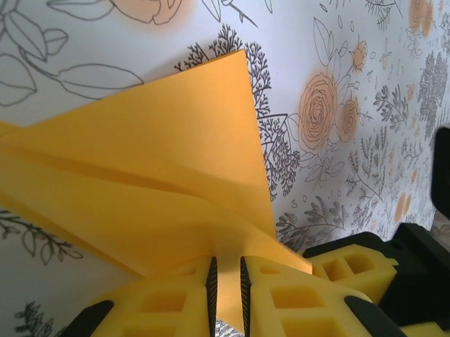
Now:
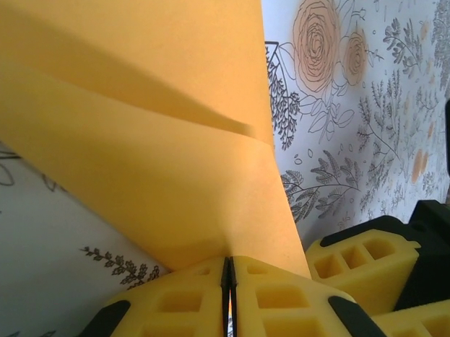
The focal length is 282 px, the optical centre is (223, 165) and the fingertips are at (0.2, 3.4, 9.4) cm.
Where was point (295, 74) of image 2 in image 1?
[298, 137]
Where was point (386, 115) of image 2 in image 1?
[372, 164]
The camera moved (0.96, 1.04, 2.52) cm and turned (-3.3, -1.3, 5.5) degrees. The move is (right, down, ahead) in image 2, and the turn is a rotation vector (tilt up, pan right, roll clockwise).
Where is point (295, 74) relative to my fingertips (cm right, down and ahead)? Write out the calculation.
In image 1: (298, 137)
Lens distortion: small
Corrected for the turn = (298, 137) rotated by (3.3, 1.3, -5.5) degrees = (302, 113)
Shift in y = 113 - 74 = 39 px
Pixels from centre = 113 - 165 = -52 px
Depth = (focal length × move down - pixels from centre × move ahead) / shift = (282 × 1.04 - (-52) × 2.52) / 39 = (293.28 - (-131.04)) / 39 = 424.32 / 39 = 10.9 cm
Right of the camera = (x - centre x) × depth / focal length = (295 - 223) × 10.9 / 282 = 2.8 cm
Down from the camera = (y - centre y) × depth / focal length = (74 - 165) × 10.9 / 282 = -3.5 cm
From the fingertips = (right, down, depth) - fingertips = (2.8, -3.5, 10.9) - (0.2, 3.4, 9.4) = (2.6, -6.9, 1.5) cm
Between the fingers? no
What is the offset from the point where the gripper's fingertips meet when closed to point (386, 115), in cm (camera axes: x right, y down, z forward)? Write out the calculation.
In image 1: (372, 164)
Lens distortion: small
Corrected for the turn = (372, 164) rotated by (3.3, 1.3, -5.5) degrees = (379, 133)
Shift in y = 133 - 115 = 18 px
Pixels from centre = 133 - 165 = -32 px
Depth = (focal length × move down - pixels from centre × move ahead) / shift = (282 × 1.04 - (-32) × 2.52) / 18 = (293.28 - (-80.64)) / 18 = 373.92 / 18 = 20.8 cm
Right of the camera = (x - centre x) × depth / focal length = (386 - 223) × 20.8 / 282 = 12.0 cm
Down from the camera = (y - centre y) × depth / focal length = (115 - 165) × 20.8 / 282 = -3.7 cm
From the fingertips = (right, down, depth) - fingertips = (12.0, -3.7, 20.8) - (0.2, 3.4, 9.4) = (11.8, -7.1, 11.4) cm
Between the fingers? no
